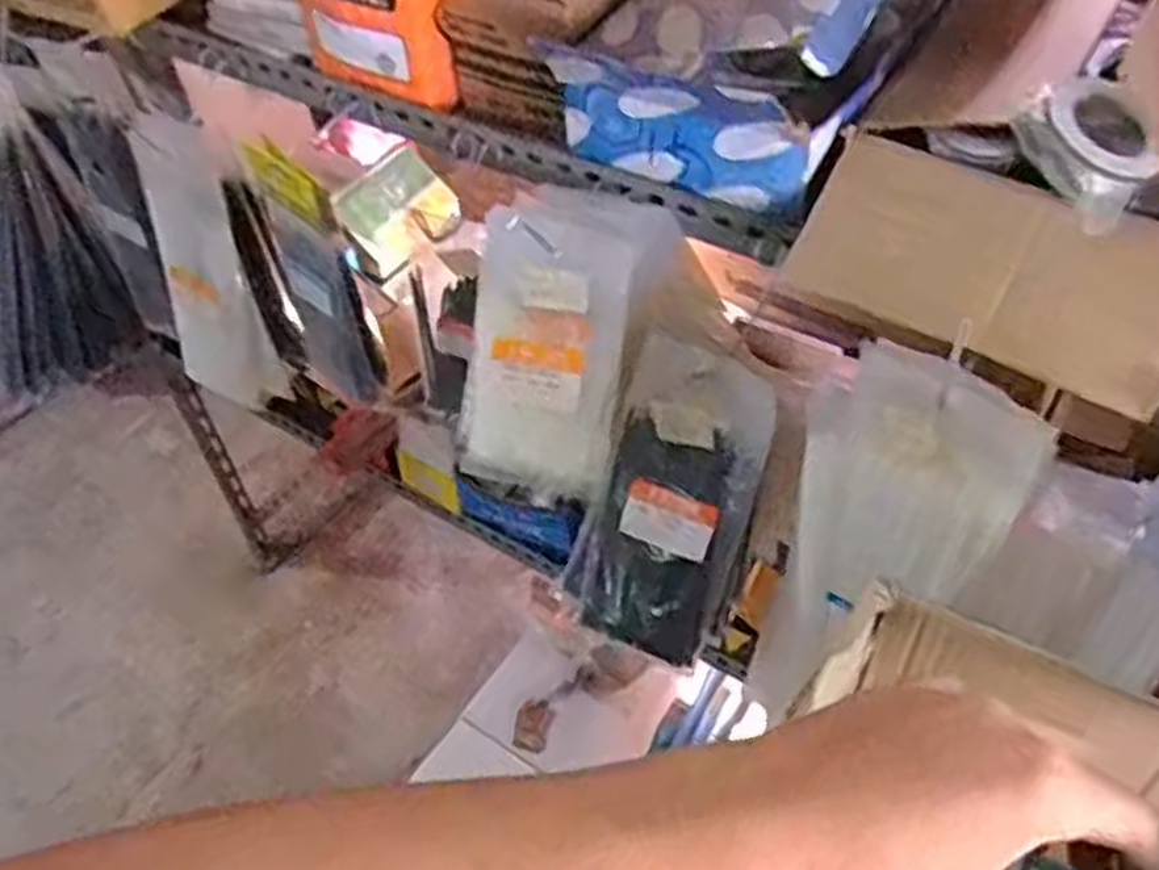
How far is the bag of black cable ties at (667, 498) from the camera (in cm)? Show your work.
Endpoints: (727, 356), (625, 646)
Physical size ≈ 20.7 cm
Size in pixels = √((727 − 625)² + (646 − 356)²) = 307 px
Focal length ≈ 1020 px
Depth = focal length × physical size ÷ size in pixels = 1020 × 20.7 ÷ 307 = 68.8 cm
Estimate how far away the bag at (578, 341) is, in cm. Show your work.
Endpoints: (593, 191), (501, 484)
Physical size ≈ 19.9 cm
Size in pixels = √((593 − 501)² + (484 − 191)²) = 307 px
Depth = focal length × physical size ÷ size in pixels = 1020 × 19.9 ÷ 307 = 66.1 cm
